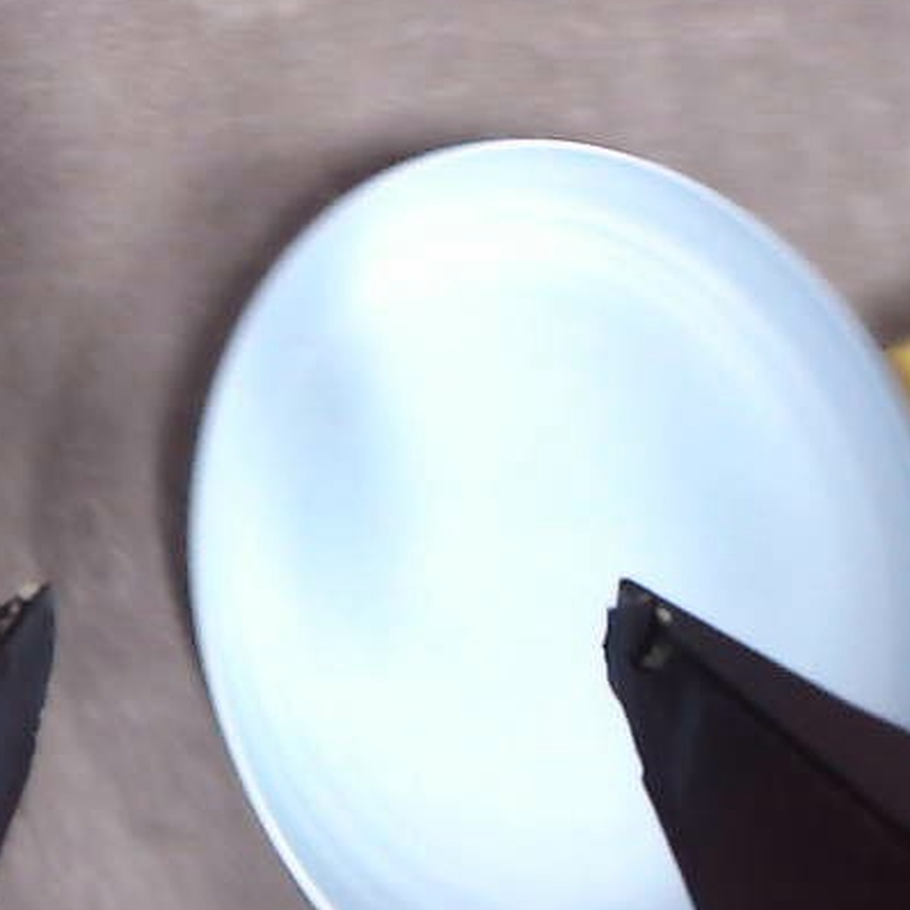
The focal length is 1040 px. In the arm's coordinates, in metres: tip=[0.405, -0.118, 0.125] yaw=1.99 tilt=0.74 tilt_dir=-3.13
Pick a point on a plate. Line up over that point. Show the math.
Plate: at (536, 373)
Spot straight below the gripper: (165, 696)
Error right in the image ≈ 0.090 m
Error up in the image ≈ 0.080 m
Image right, in the arm's axes = (cos(yaw), sin(yaw)) = (cos(1.99), sin(1.99)) = (-0.407, 0.913)
Image up, in the arm's axes = (-sin(yaw), cos(yaw)) = (-0.913, -0.407)
Move = error right × image right + error up × image up = 0.090 × (-0.407, 0.913) + 0.080 × (-0.913, -0.407) = (-0.110, 0.050) m
Goal = tip + move = (0.405, -0.118) + (-0.110, 0.050) = (0.295, -0.068) m
Length of the move = √((-0.110)² + 0.050²) = 0.121 m
Lined up before moving (within 0.02 m)? 0.121 ≥ 0.02, so no
